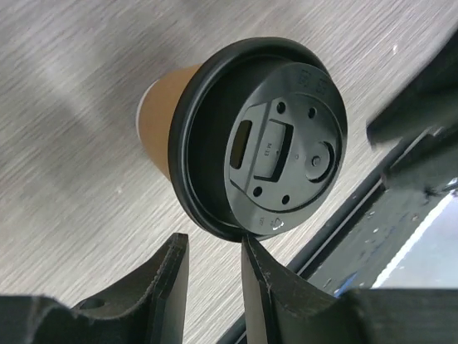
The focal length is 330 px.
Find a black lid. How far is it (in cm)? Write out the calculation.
Location: (259, 126)
Endpoints: (257, 38), (257, 236)
Size in pixels = 236 - 38 = 198 px
Physical size ≈ 7.8 cm
Depth = focal length · physical size / size in pixels = 330 · 7.8 / 198 = 13.0 cm
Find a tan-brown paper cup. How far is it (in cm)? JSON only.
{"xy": [159, 100], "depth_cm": 16.7}
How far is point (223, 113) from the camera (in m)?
0.116
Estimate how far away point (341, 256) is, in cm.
36.6
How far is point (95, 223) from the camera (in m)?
0.206
